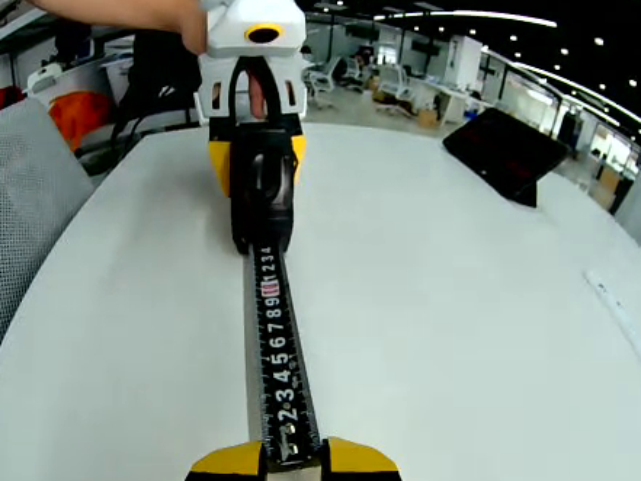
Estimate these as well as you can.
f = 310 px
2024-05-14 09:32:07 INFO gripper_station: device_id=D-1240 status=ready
Operator: From the camera's point of view, is the blade at (278, 358) more than 6.4 cm away? (Y/N)
Robot: Y.
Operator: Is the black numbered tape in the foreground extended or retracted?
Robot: Extended
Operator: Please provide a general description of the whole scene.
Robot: A black measuring tape with white numbers is stretched over a white table, between yellow-tipped jaws at the bottom edge and a white, black and yellow device held by a hand. A dark, screen-like object stands on the right side of the table. Behind it is an office with white chairs, desks, boxes and bright ceiling lights.
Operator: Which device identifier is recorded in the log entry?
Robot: D-1240
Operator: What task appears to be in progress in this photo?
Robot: Pulling out a measuring tape
